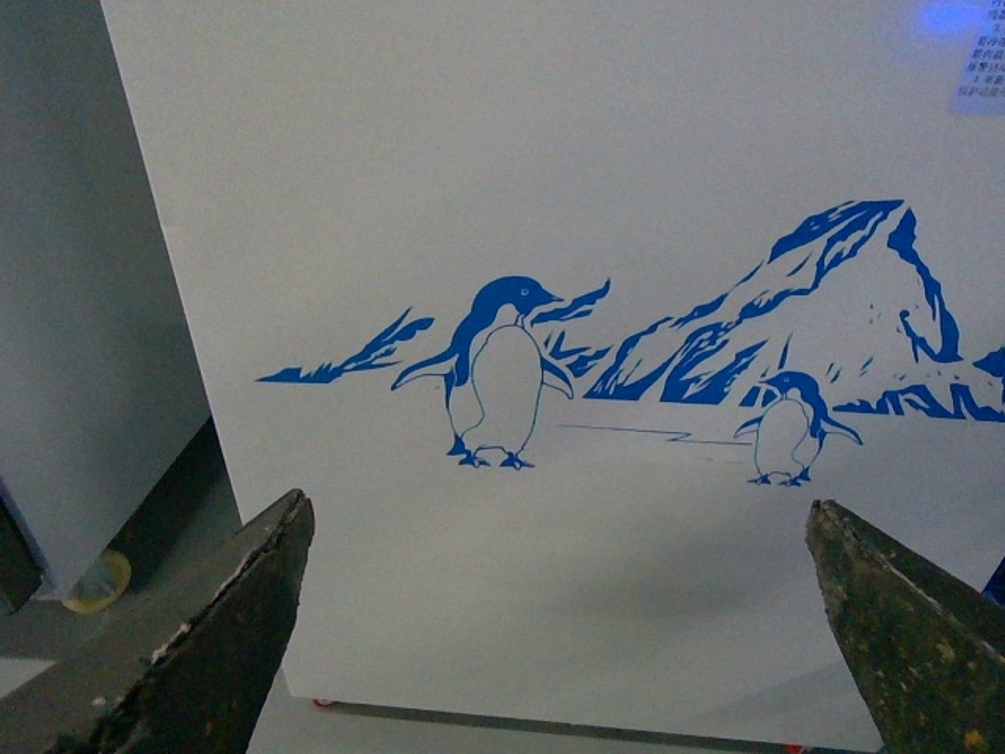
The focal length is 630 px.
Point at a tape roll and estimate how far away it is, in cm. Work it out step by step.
Position in the image: (98, 583)
Edge pixels: (85, 573), (117, 599)
Size in the image = sqrt((117 - 85)^2 + (599 - 573)^2) = 41 px
Actual size: about 4.5 cm
Depth = focal length * actual size / size in the image = 630 * 4.5 / 41 = 69.1 cm
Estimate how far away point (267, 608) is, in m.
0.08
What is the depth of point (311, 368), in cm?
37.5
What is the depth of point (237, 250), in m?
0.34
